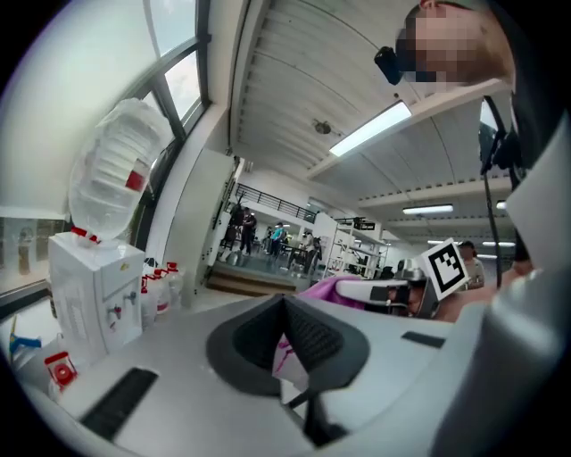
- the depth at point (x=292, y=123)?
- Roughly 1.87 meters
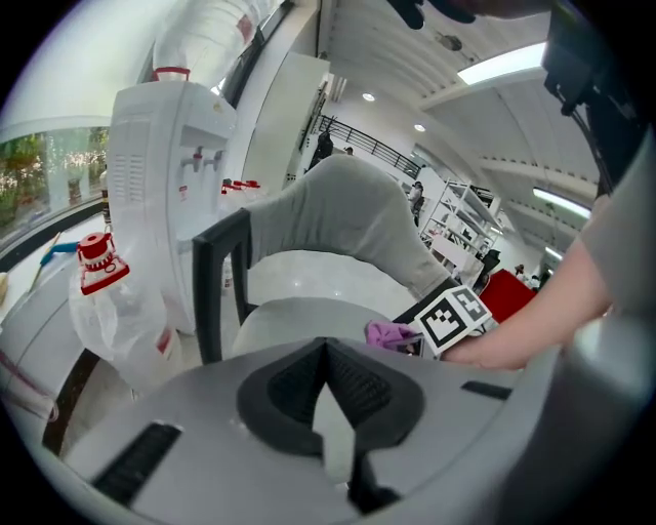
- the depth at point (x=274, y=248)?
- Roughly 0.32 meters
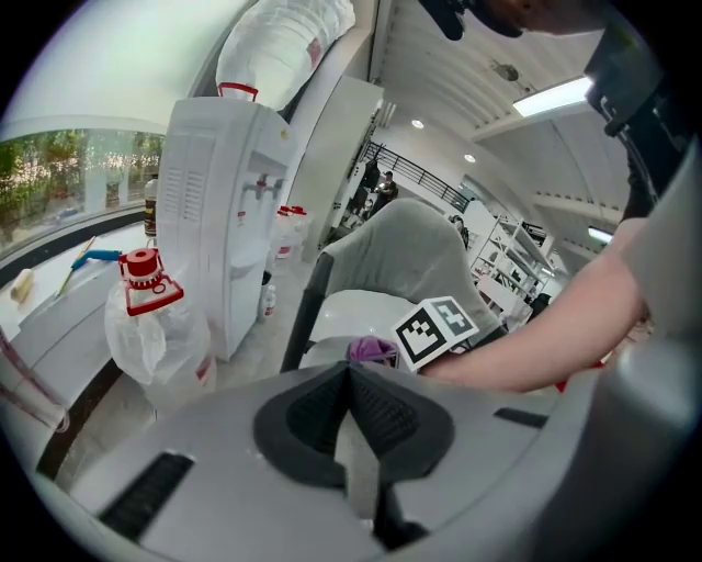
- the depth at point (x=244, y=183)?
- Roughly 0.31 meters
